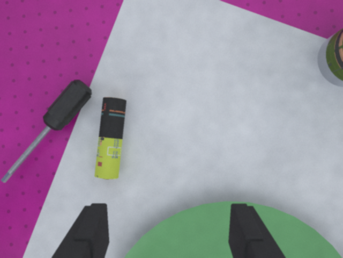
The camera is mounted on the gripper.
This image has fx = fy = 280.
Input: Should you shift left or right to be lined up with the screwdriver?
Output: left
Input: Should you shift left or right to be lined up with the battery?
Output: left
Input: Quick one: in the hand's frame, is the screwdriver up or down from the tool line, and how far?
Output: up: 2 cm
